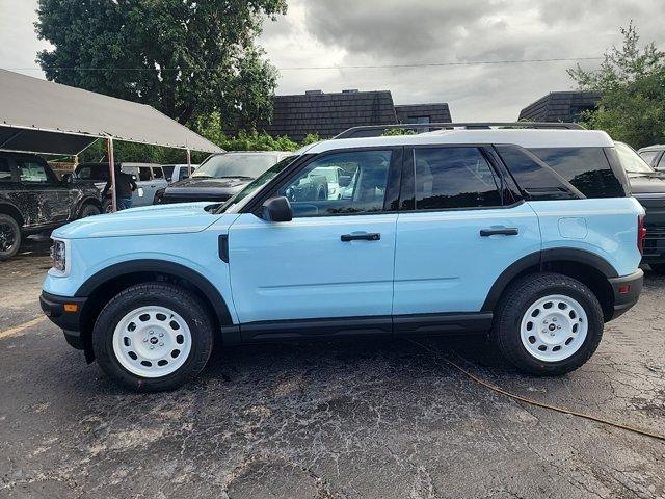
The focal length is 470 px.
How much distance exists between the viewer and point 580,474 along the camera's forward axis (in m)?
2.42

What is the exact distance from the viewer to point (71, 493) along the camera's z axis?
92.2 inches

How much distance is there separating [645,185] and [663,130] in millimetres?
10925

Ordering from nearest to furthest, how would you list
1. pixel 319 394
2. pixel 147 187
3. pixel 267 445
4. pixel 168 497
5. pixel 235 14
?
1. pixel 168 497
2. pixel 267 445
3. pixel 319 394
4. pixel 147 187
5. pixel 235 14

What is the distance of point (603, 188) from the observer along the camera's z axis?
3.50 meters

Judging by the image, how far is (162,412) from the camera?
3125 mm

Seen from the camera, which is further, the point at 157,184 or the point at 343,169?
the point at 157,184

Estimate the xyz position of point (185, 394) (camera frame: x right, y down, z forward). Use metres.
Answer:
(-1.06, 1.04, 3.36)

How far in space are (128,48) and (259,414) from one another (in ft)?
69.5

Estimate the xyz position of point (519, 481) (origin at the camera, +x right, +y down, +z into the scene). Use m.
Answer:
(0.95, 1.18, 2.38)

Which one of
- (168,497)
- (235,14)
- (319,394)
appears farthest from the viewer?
(235,14)

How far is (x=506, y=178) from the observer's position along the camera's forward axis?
3.48 metres

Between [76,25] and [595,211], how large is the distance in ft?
74.6

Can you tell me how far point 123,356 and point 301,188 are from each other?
1.75 metres

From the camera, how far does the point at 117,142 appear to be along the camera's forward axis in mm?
21047

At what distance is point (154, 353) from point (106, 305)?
48 cm

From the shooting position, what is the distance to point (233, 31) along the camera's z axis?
21250 mm

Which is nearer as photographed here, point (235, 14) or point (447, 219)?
point (447, 219)

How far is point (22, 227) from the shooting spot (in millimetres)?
8977

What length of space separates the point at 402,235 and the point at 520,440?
1.47 metres

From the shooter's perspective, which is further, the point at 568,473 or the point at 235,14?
the point at 235,14

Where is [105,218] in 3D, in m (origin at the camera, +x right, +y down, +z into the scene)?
(-1.66, -0.22, 3.42)

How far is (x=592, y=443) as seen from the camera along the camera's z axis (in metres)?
2.70
